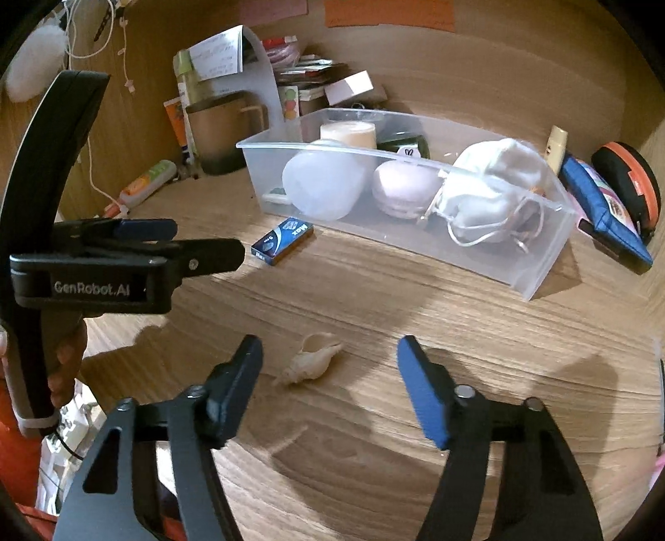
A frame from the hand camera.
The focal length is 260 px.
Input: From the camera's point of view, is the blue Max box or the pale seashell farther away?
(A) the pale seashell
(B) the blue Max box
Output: B
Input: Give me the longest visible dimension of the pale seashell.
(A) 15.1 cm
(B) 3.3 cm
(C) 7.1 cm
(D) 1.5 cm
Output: B
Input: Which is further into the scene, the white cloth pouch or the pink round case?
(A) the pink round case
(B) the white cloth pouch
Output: A
